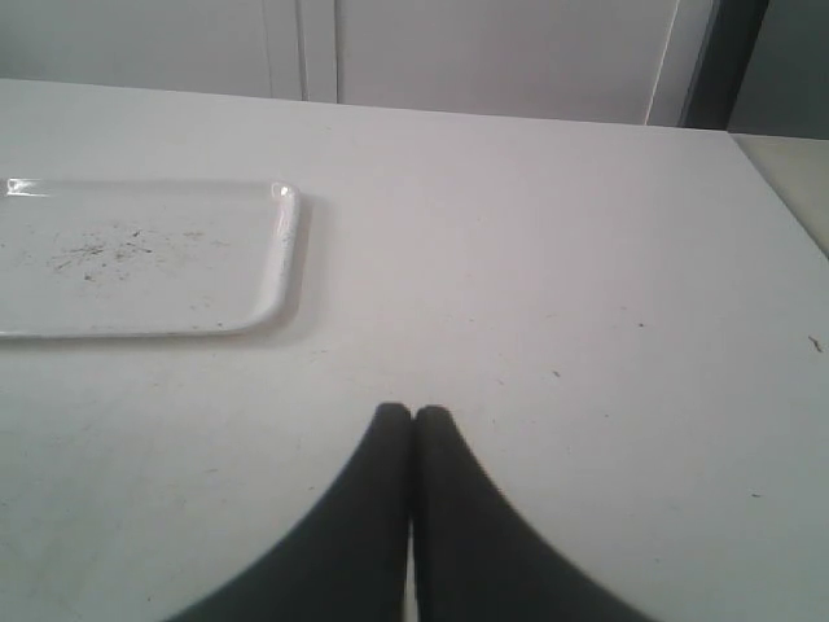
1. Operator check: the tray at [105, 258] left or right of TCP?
I'd say left.
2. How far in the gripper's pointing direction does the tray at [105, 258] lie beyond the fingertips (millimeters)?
Approximately 325 millimeters.
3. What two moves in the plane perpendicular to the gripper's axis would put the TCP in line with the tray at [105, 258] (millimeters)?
You'd move 209 millimeters to the left and 68 millimeters down.
